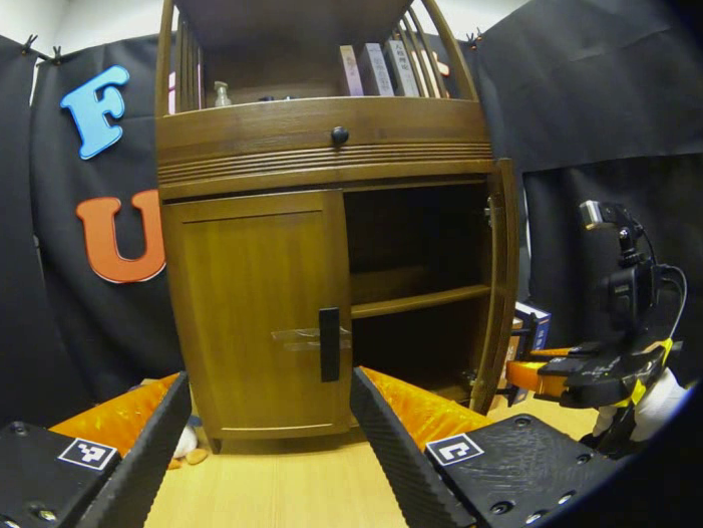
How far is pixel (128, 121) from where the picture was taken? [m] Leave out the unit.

0.725

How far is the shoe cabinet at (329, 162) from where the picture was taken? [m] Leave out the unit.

0.449

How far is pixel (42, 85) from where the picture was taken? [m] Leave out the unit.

0.537

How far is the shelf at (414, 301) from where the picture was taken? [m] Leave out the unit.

0.539

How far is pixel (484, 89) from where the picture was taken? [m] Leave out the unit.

1.096

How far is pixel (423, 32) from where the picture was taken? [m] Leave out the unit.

0.566

